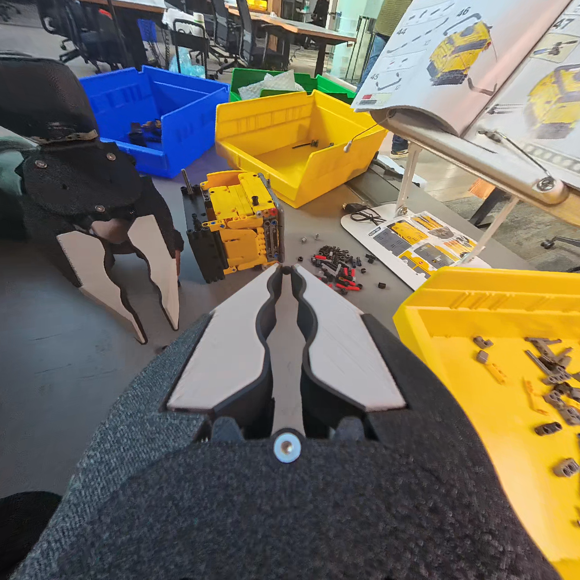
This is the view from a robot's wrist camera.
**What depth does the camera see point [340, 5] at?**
Its depth is about 4426 millimetres.

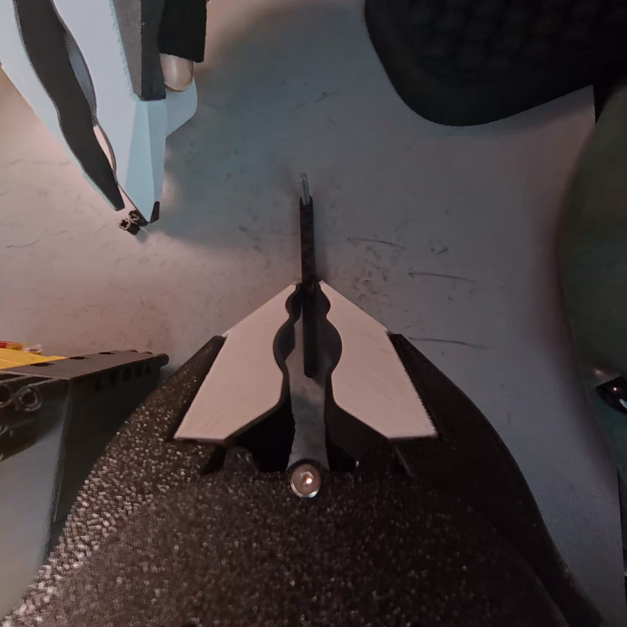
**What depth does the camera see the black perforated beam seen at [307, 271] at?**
Its depth is about 149 millimetres.

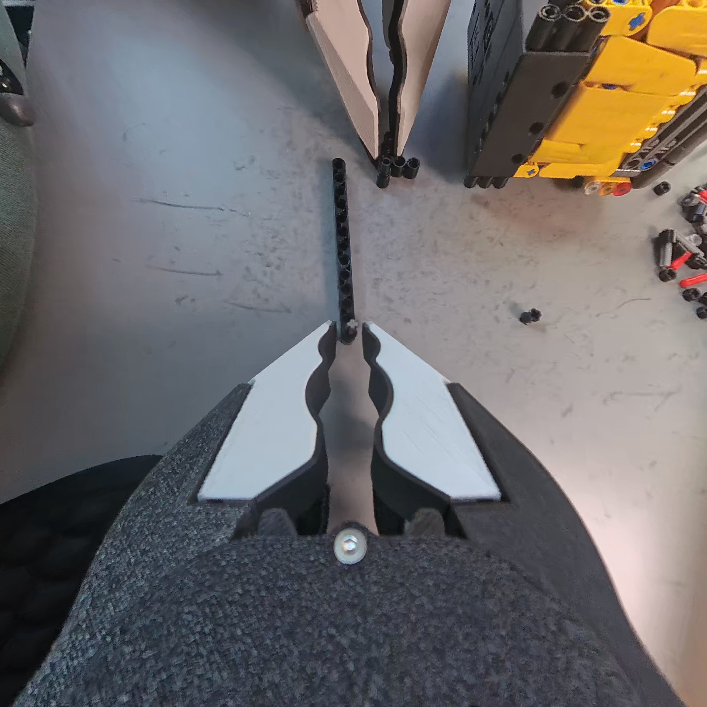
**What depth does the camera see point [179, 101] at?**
Its depth is about 169 millimetres.

